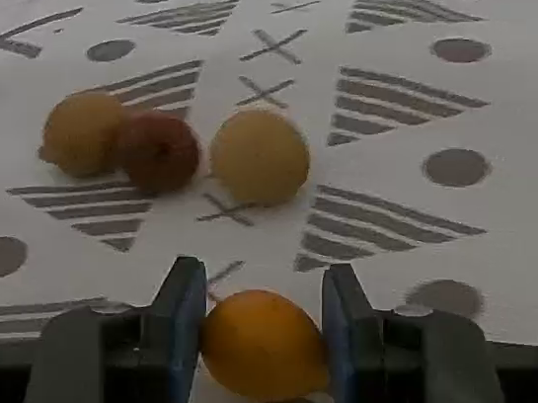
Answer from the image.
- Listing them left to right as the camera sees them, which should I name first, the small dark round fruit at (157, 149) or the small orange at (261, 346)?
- the small dark round fruit
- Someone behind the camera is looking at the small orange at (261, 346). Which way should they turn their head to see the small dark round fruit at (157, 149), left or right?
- left
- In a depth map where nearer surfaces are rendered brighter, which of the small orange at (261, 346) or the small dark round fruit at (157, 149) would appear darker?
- the small dark round fruit
